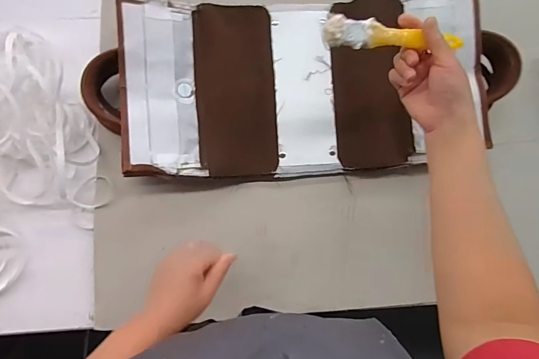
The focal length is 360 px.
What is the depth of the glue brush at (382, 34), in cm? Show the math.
Edge pixels: (322, 29), (463, 42)
Actual size across the line of sight ≈ 14.6 cm
Apparent size = √((463 − 322)² + (42 − 29)²) = 142 px
Depth = focal length × actual size ÷ apparent size = 360 × 14.6 ÷ 142 = 37.0 cm
